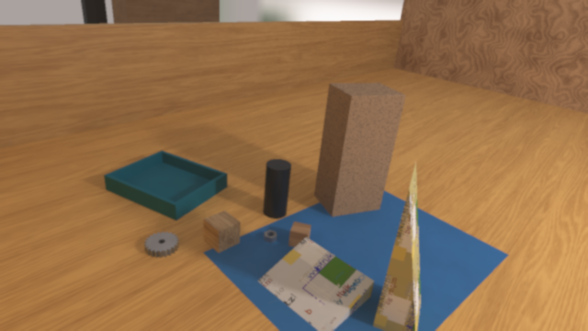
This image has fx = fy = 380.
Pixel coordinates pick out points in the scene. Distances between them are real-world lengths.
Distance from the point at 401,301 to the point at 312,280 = 11 cm
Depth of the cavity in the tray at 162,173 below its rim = 2 cm
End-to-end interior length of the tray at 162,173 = 13 cm
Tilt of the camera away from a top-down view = 64 degrees
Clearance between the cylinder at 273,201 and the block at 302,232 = 4 cm
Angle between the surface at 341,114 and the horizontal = 90 degrees
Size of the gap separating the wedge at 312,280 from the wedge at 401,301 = 1 cm
